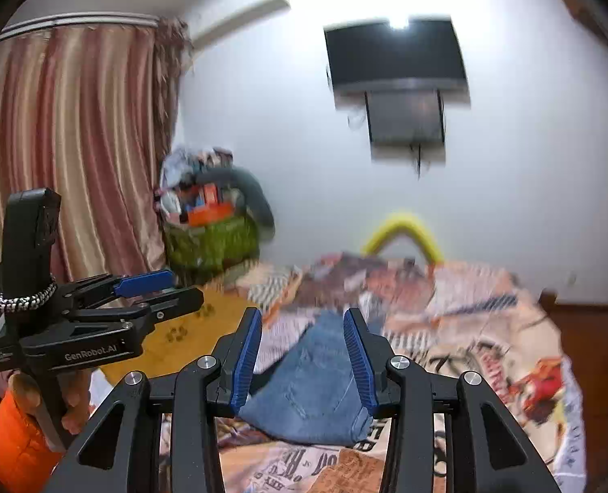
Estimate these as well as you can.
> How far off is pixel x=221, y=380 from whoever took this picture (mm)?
About 71 millimeters.
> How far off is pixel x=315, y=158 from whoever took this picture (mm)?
About 1468 millimeters.
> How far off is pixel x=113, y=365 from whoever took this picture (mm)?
About 514 millimeters.
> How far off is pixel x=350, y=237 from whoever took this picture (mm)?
About 1549 millimeters.
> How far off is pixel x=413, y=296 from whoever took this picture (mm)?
About 624 millimeters.
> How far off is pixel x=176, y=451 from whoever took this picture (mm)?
About 41 millimeters.
